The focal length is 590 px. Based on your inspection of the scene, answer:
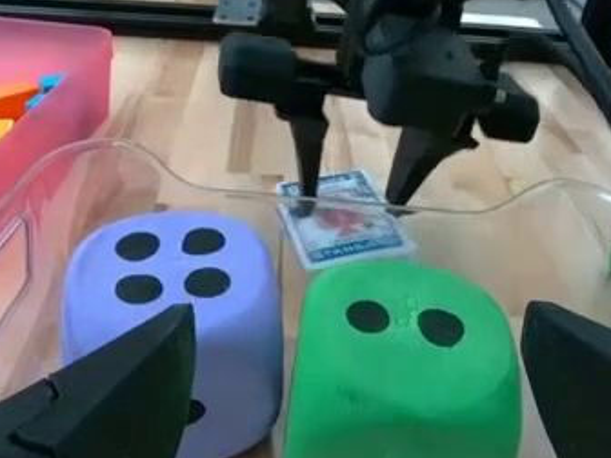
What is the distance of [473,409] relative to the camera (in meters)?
0.188

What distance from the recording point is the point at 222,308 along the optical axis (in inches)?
8.73

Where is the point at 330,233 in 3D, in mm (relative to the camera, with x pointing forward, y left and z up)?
(394, -16, -3)

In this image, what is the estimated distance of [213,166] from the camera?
0.465 m

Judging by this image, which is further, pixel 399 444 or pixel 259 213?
pixel 259 213

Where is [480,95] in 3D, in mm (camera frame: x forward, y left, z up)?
(262, -78, 60)

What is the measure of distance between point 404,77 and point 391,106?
14 millimetres

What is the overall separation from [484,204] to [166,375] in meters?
0.393

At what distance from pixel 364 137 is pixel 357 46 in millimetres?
232

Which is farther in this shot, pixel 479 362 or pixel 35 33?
pixel 35 33

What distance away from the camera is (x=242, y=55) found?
0.960 ft

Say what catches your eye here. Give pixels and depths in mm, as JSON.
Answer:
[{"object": "purple die", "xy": [237, 349], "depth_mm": 218}, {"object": "small picture card", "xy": [346, 226], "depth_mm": 402}, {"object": "green die", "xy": [400, 382], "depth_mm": 190}]

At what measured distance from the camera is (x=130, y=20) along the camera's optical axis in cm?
67.6

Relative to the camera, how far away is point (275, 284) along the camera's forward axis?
241 millimetres

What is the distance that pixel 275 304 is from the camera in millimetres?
233

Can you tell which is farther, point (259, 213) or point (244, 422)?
point (259, 213)

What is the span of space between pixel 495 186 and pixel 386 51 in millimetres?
242

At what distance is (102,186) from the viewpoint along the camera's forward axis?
431 mm
